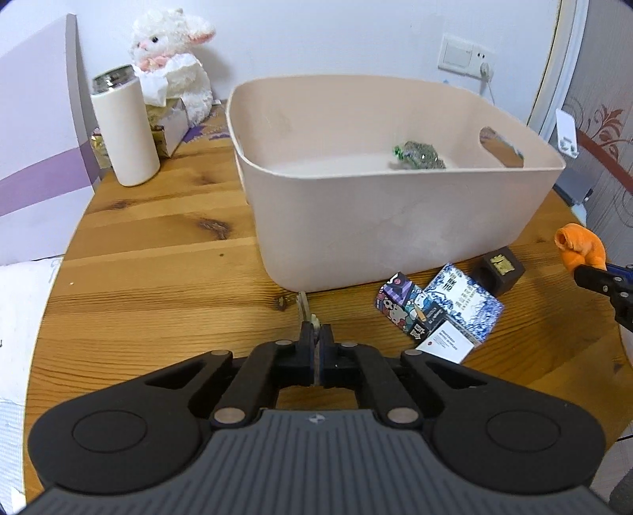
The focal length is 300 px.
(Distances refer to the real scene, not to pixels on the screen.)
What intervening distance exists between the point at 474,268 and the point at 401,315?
9.2 centimetres

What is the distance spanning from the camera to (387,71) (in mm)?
537

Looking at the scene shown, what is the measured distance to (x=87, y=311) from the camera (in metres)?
0.20

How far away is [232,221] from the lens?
281mm

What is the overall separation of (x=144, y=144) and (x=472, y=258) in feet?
1.28

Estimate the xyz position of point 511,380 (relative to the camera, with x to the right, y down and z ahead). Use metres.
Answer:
(0.152, 0.094, 0.181)

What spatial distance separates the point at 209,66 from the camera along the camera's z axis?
1.502 ft

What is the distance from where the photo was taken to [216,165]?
1.140 ft

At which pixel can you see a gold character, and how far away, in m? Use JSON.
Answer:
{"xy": [501, 269], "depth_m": 0.216}

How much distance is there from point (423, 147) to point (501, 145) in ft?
0.89

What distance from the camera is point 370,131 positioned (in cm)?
33.1

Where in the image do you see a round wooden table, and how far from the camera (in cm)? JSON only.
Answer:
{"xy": [158, 254], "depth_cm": 25.0}

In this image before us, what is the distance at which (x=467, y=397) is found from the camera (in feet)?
0.20

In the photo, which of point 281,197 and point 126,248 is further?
point 126,248

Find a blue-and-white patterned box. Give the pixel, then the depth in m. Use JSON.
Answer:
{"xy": [467, 301], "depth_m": 0.204}

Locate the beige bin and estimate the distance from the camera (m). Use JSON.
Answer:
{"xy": [396, 222], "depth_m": 0.175}

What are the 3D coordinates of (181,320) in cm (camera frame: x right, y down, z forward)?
(-10.5, 4.6, 20.9)

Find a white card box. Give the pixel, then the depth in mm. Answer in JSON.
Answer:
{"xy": [445, 347], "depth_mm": 188}

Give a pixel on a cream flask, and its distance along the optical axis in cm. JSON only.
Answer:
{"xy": [123, 131], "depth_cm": 26.3}

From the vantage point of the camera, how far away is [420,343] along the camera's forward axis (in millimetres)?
202

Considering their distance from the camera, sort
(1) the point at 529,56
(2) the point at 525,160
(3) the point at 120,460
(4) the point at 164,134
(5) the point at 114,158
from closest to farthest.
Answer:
1. (3) the point at 120,460
2. (2) the point at 525,160
3. (5) the point at 114,158
4. (4) the point at 164,134
5. (1) the point at 529,56

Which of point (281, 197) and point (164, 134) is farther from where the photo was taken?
point (164, 134)

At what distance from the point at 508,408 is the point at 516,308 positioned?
0.721 feet
